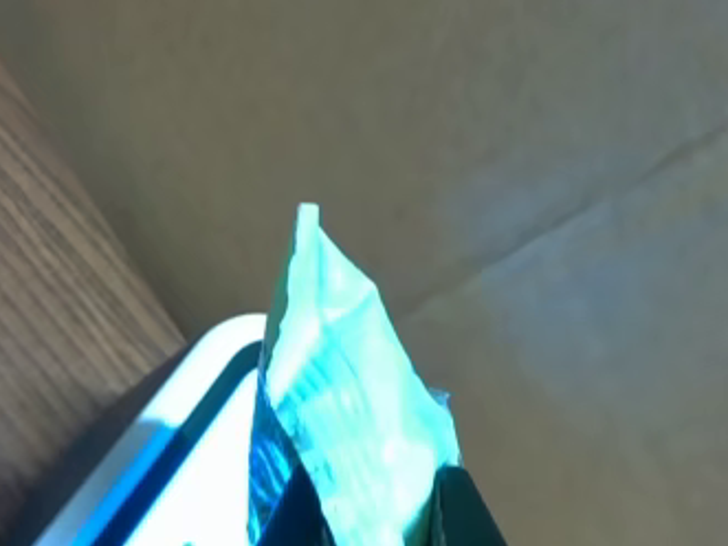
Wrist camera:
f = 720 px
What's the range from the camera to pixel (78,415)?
0.230 m
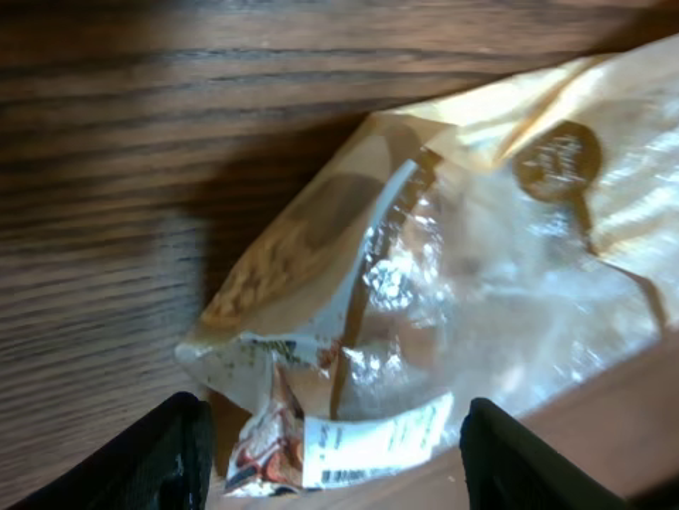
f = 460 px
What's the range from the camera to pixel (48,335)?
0.111 m
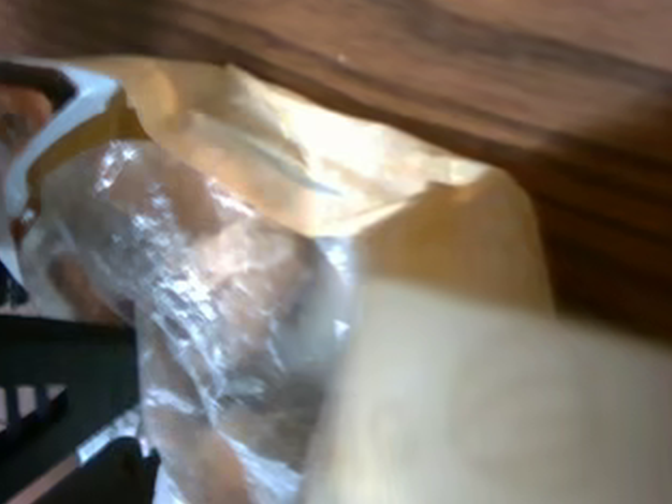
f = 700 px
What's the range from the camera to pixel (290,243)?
0.102 m
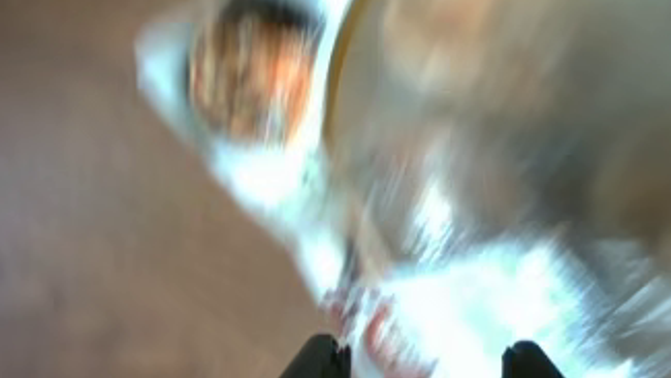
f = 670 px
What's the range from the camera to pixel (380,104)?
0.158 m
